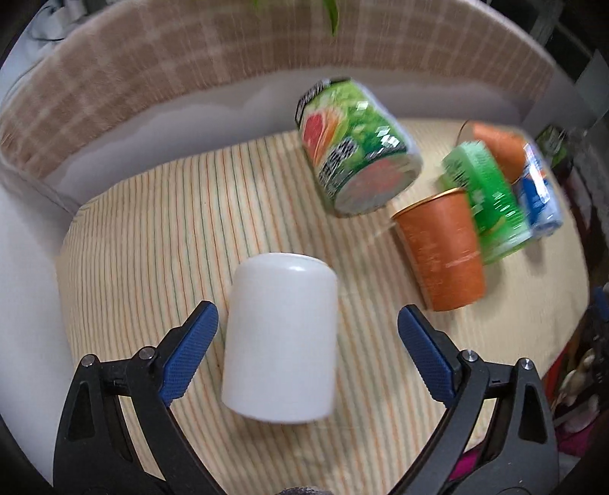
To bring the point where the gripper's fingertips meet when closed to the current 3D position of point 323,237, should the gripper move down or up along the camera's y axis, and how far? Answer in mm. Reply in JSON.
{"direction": "up", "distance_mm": 39}

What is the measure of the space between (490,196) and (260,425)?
308 millimetres

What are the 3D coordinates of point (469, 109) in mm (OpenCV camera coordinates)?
(287, -232, 288)

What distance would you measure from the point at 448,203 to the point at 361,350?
14.2cm

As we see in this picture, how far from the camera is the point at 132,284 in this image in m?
0.192

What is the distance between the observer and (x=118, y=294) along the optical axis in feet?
0.613

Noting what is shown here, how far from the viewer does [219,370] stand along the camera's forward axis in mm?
172

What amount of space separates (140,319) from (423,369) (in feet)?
0.780

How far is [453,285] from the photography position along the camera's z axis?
15.9cm

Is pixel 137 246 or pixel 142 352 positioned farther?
pixel 137 246

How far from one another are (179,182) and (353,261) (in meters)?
0.205

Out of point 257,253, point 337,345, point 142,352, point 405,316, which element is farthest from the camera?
point 257,253

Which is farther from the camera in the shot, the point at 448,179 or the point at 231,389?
the point at 448,179

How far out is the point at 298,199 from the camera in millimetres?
228

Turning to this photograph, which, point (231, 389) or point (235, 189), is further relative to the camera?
point (235, 189)

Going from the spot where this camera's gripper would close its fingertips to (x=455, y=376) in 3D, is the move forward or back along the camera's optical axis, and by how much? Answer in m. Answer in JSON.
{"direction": "back", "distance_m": 0.072}

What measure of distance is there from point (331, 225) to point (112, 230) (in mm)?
255

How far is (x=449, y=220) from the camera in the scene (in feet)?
0.526

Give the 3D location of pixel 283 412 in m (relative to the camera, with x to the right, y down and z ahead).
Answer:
(-0.013, 0.098, 0.109)

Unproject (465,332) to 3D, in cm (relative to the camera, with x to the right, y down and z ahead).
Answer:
(16.6, 9.4, 18.9)

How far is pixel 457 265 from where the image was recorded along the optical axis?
0.157 metres

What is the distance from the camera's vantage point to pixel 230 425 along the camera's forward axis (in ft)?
0.507

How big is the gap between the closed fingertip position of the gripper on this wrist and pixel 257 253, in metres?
0.092

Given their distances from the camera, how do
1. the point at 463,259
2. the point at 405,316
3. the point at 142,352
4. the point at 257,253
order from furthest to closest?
the point at 257,253, the point at 463,259, the point at 405,316, the point at 142,352

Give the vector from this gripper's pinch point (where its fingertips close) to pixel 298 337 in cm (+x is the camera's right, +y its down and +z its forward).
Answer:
(-0.4, 2.1, -0.1)

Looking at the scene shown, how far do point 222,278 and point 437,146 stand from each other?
1.035ft

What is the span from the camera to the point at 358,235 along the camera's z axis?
21.8cm
